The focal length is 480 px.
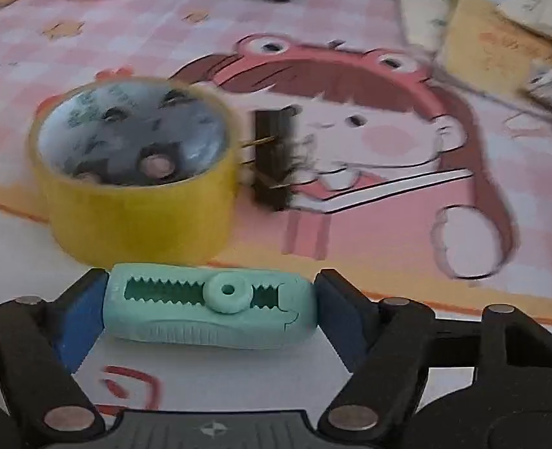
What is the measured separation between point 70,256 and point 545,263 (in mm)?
205

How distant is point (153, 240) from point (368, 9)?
0.316 metres

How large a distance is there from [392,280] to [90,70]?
0.227 m

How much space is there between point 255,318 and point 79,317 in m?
0.046

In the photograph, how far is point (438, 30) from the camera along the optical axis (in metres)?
0.357

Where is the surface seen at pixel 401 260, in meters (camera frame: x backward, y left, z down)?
(-0.194, -0.052, 0.015)

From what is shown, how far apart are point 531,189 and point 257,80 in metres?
0.173

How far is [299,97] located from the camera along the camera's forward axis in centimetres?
27.5

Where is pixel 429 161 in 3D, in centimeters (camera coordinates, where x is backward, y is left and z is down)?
(-24.0, -8.0, -3.0)

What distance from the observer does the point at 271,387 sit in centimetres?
15.2

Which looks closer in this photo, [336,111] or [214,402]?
[214,402]

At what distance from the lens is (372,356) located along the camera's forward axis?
0.254ft

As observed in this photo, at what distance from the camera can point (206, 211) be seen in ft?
0.556

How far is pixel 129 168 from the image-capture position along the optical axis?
6.34 inches

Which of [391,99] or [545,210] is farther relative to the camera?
[391,99]

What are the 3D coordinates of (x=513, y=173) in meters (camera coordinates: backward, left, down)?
(-0.239, -0.130, -0.024)

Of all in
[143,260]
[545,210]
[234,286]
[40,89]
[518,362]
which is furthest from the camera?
[40,89]

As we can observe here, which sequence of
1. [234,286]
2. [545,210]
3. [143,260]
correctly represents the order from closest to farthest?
[234,286] < [143,260] < [545,210]

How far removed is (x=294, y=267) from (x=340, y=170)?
6.5 centimetres

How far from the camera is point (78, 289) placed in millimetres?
111

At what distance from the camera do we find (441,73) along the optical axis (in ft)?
1.014

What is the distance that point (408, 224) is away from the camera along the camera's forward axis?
20.9 centimetres

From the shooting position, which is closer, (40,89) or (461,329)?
(461,329)
